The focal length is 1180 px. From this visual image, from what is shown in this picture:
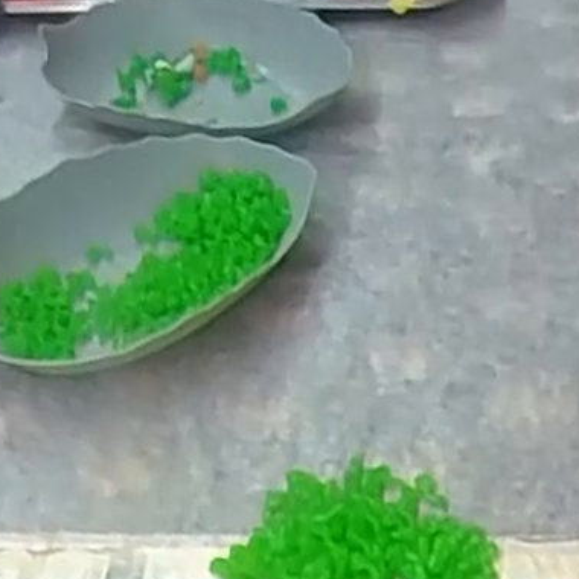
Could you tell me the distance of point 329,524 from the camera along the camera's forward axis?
0.403 m

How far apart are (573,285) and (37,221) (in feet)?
0.759

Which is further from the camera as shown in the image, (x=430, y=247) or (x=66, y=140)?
(x=66, y=140)

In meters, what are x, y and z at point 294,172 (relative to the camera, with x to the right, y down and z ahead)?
(0.002, -0.053, 0.531)

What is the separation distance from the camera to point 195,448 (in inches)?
17.50

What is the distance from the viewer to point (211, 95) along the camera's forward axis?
0.621m

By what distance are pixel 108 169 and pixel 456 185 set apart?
16.0cm

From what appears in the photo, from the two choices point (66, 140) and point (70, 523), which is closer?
point (70, 523)

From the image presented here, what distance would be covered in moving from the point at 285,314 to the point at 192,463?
8.6 centimetres

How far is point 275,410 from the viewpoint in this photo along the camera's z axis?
457mm

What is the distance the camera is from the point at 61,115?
60.8cm

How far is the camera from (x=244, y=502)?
0.427 meters

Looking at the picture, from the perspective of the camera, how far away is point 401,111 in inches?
23.43

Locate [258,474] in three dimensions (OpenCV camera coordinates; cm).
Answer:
(-1.2, 6.8, 43.6)

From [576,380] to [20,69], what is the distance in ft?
1.191

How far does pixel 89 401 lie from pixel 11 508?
0.184ft

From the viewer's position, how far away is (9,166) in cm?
58.8

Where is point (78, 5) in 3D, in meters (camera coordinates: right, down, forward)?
(-0.124, -0.167, 0.680)

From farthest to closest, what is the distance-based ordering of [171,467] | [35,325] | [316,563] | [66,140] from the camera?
1. [66,140]
2. [35,325]
3. [171,467]
4. [316,563]

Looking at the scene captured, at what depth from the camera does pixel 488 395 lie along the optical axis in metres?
0.455

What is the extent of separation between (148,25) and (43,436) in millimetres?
270

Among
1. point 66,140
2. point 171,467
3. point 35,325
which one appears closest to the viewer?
point 171,467

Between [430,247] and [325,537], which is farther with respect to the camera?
[430,247]
